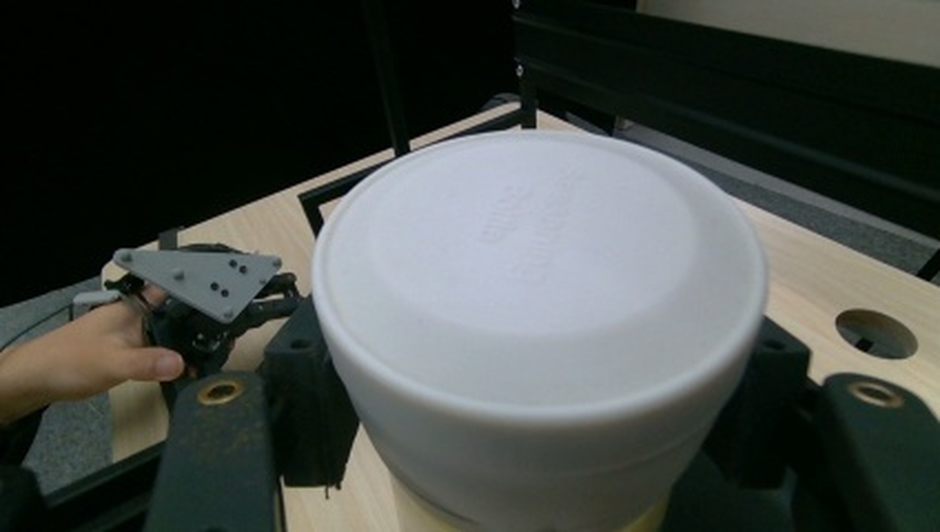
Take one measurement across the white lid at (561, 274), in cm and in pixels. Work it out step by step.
Physical size ≈ 6.1 cm
Edges: (313, 274), (765, 274)
Size in the image = 765 - 313 = 452 px
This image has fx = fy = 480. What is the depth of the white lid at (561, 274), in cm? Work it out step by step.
Depth = focal length * physical size / size in the image = 480 * 6.1 / 452 = 6.5 cm
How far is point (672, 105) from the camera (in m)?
0.257
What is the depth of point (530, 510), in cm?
6.3
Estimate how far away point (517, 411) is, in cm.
5.0
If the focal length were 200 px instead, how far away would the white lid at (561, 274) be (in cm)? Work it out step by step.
Depth = focal length * physical size / size in the image = 200 * 6.1 / 452 = 2.7 cm
